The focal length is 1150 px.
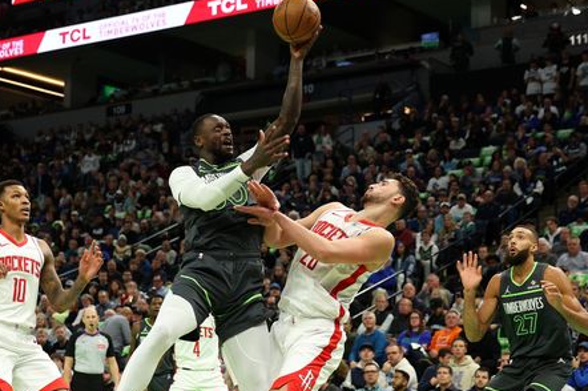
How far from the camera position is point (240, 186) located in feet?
20.2

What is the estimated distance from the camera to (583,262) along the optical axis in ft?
52.2

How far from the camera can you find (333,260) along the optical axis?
638 cm

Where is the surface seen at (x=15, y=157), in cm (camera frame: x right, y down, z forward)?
(-827, -113, 3386)

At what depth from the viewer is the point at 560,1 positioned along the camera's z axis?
99.8 ft

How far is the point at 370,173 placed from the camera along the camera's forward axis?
2168 centimetres

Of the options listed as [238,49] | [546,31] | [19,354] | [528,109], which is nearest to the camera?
[19,354]

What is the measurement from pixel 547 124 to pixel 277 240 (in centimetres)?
1574

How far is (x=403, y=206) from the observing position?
7.17 m

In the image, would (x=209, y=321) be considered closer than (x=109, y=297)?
Yes

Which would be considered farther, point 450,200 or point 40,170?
point 40,170

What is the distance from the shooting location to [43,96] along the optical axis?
135 ft

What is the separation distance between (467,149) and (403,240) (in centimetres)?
427

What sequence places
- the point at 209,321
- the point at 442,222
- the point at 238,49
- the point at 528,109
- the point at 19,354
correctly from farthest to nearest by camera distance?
the point at 238,49 → the point at 528,109 → the point at 442,222 → the point at 209,321 → the point at 19,354

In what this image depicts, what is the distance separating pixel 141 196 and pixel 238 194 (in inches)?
776

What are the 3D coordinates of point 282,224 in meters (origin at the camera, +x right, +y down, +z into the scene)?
(-0.06, 0.16, 6.30)

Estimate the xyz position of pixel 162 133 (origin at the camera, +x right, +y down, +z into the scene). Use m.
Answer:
(-3.41, -1.61, 29.95)

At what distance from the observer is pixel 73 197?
28339mm

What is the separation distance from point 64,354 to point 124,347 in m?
1.43

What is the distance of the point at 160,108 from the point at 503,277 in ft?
82.2

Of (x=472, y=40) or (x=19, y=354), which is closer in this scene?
(x=19, y=354)

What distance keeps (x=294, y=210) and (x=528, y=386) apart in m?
12.0

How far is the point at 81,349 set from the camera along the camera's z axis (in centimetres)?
1408
